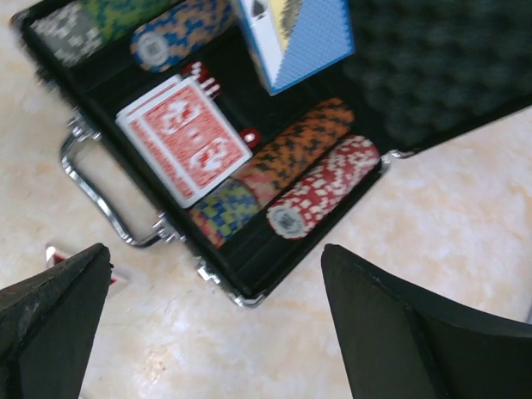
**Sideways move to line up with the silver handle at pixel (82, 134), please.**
11 cm left.

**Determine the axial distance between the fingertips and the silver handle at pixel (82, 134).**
14 cm.

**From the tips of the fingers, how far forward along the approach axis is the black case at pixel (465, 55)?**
19 cm.

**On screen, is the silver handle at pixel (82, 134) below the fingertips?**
No.

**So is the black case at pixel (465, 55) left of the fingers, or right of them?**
Right.

